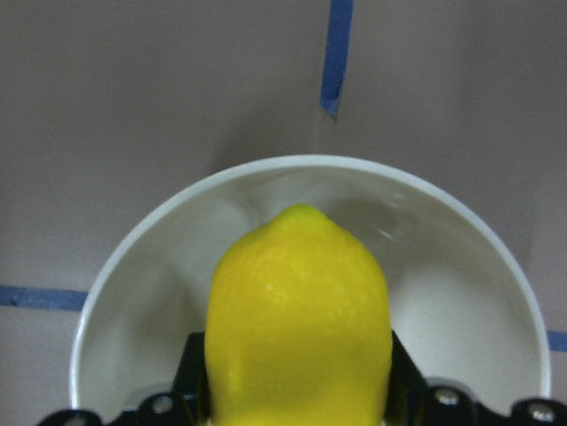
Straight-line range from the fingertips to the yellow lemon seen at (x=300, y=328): 4.2 cm.
